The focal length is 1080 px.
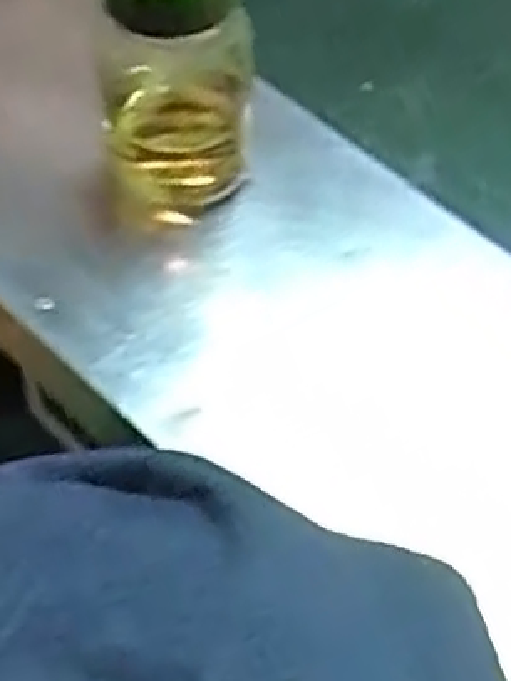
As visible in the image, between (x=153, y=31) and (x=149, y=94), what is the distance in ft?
0.251

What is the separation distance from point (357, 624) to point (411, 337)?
0.740 feet

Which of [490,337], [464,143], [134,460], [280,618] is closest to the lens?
[280,618]

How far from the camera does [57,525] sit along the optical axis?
0.450 metres

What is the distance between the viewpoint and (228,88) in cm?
64.6

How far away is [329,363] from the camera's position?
0.597m

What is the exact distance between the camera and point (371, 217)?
0.650 metres

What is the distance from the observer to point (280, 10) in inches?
32.37

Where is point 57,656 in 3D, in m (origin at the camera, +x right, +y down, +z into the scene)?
(-0.074, 0.118, 0.402)

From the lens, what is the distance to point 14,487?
47.1cm

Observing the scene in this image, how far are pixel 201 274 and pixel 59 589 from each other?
259 mm

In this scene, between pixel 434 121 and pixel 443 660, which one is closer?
pixel 443 660

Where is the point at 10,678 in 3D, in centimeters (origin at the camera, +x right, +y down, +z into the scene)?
(-9.0, 12.4, 39.7)

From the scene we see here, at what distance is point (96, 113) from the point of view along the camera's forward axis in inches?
27.13

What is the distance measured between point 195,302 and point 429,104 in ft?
0.871

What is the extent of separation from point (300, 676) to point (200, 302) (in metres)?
0.280

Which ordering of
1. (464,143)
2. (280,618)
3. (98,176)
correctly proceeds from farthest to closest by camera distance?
1. (464,143)
2. (98,176)
3. (280,618)

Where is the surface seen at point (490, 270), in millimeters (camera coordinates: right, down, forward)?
(133, -39, 614)

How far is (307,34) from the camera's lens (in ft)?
2.661

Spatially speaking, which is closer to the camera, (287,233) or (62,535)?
(62,535)

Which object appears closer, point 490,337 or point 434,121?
point 490,337

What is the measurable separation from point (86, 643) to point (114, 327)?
246 millimetres

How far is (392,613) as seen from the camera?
42.5 centimetres
